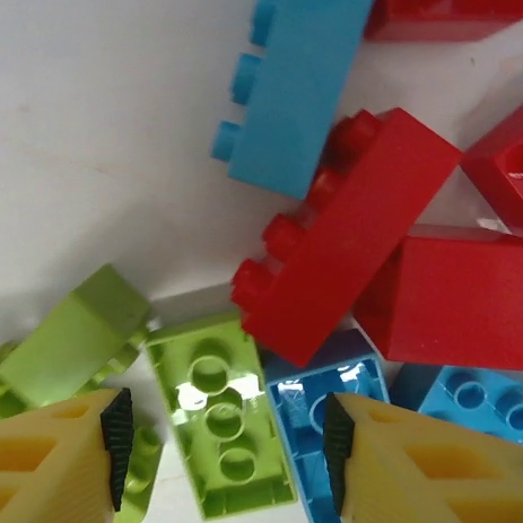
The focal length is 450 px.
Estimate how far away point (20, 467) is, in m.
0.072
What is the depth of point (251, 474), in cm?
13.8
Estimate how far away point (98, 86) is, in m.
0.129
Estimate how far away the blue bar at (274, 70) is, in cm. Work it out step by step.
Physical size: about 2.5 cm
Edge pixels: (239, 59), (341, 93)
Size in pixels = sqrt((341 - 239)^2 + (93 - 59)^2) = 108 px
Distance from the camera = focal length * physical size / size in pixels = 450 * 2.5 / 108 = 10.4 cm
